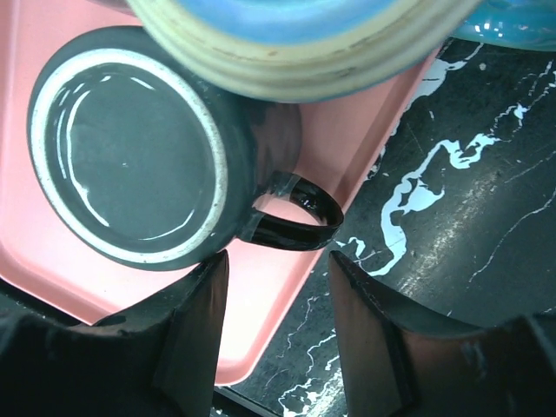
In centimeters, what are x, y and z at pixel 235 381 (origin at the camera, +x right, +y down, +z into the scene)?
(-3.3, 12.1, 24.1)

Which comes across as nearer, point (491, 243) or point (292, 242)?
point (292, 242)

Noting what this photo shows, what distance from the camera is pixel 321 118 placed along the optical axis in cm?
17.6

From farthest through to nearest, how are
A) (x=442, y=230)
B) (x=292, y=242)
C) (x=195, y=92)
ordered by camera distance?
1. (x=442, y=230)
2. (x=292, y=242)
3. (x=195, y=92)

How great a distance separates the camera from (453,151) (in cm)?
17.2

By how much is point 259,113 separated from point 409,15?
0.064m

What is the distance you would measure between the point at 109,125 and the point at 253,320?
0.537ft

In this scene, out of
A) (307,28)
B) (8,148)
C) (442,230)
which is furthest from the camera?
(8,148)

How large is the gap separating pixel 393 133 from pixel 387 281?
88 mm

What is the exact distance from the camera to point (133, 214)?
0.381 feet

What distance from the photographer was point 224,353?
0.811 feet

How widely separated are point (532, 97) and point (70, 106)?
0.191 meters

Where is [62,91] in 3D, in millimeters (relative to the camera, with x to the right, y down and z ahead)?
(-69, -38, 105)

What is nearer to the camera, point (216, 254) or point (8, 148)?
point (216, 254)

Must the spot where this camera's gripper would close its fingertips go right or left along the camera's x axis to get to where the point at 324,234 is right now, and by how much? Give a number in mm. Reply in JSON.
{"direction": "right", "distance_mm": 19}

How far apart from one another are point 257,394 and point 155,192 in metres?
0.211

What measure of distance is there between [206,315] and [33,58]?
0.194 metres

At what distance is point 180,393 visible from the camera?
7.9cm

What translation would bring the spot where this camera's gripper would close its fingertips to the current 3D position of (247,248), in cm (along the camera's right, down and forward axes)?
(-2.0, 0.3, 6.3)

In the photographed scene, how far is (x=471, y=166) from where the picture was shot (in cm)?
17.2

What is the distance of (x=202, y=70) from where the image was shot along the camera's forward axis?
7.0 centimetres

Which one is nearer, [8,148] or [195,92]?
[195,92]

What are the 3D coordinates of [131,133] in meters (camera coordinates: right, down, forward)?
(-0.047, -0.025, 0.106)

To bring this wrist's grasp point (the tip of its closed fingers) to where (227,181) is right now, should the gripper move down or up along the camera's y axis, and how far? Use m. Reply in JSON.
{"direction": "up", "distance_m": 0.029}

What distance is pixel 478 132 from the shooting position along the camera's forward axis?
0.166m

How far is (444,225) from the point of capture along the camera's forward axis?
0.186m

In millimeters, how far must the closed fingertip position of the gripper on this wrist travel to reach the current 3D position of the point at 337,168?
64
